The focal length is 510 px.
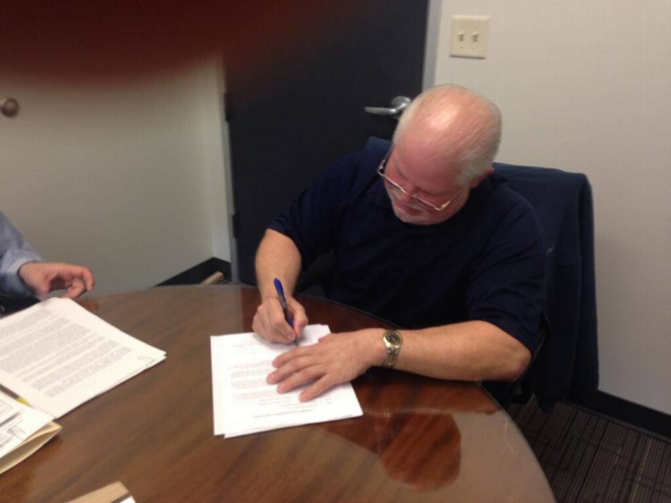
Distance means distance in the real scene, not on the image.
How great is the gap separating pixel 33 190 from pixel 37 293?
0.79m

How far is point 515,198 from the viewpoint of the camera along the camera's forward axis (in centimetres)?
109

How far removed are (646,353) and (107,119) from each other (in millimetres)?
1777

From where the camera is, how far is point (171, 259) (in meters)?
2.41

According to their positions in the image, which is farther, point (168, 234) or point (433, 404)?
point (168, 234)

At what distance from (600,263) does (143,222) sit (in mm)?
1764

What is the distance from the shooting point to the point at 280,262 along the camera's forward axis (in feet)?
3.85

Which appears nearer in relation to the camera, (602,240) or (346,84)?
(602,240)

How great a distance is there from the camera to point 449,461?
69 cm

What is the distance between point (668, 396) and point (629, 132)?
847mm

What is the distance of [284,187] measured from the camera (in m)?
2.28

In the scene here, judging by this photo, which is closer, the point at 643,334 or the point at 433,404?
the point at 433,404

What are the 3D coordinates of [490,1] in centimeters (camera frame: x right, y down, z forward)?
(45, -73, 149)

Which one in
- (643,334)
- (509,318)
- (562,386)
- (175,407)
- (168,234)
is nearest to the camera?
(175,407)

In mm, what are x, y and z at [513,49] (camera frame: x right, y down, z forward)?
(522, -591, 1496)

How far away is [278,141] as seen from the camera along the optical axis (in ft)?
7.17

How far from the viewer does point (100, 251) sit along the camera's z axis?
6.74 feet

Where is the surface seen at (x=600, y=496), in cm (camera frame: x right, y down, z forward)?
(75, 69, 144)

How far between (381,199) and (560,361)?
64cm

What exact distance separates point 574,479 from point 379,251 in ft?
3.10

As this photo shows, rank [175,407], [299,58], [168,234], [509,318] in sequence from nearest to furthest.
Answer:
[299,58]
[175,407]
[509,318]
[168,234]

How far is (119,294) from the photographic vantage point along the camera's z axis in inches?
42.4

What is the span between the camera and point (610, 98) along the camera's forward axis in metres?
1.40
